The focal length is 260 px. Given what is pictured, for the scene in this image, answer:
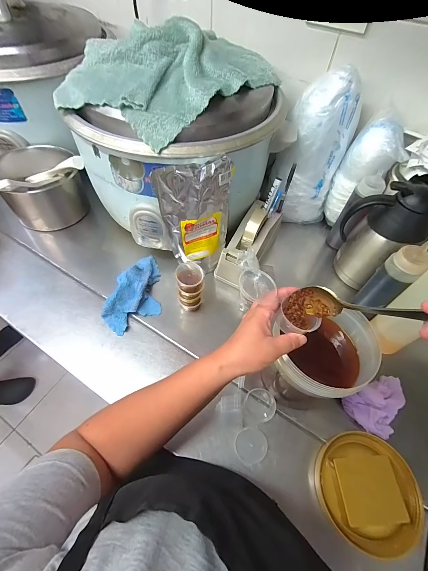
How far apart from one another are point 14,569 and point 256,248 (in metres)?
0.526

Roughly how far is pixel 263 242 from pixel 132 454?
1.469 feet

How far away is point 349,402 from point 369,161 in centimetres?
46.5

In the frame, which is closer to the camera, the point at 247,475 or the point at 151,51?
the point at 247,475

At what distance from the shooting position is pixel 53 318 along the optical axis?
0.530 meters

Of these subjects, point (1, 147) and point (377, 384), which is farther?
point (1, 147)

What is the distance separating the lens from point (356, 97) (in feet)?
1.645

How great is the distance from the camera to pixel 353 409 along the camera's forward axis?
0.443m

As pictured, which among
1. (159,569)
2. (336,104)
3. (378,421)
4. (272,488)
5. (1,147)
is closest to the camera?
(159,569)

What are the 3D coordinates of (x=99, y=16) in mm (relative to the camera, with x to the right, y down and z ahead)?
(-335, -791, 776)

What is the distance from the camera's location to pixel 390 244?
513mm

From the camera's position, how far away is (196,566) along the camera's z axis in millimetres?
166

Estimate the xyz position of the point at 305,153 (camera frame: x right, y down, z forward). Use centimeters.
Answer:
(20.1, -29.1, 58.1)

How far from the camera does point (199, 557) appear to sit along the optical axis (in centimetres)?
17.1

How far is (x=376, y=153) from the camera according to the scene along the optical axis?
0.523 m

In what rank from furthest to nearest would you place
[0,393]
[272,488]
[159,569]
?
[0,393] > [272,488] > [159,569]

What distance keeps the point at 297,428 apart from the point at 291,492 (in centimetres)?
8.7

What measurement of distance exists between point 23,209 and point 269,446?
2.389ft

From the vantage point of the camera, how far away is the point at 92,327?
0.522 m

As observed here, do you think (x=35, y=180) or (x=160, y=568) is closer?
(x=160, y=568)

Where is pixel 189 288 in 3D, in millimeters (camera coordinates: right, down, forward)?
(-47, 6, 509)

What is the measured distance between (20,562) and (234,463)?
31.3cm

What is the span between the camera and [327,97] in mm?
506
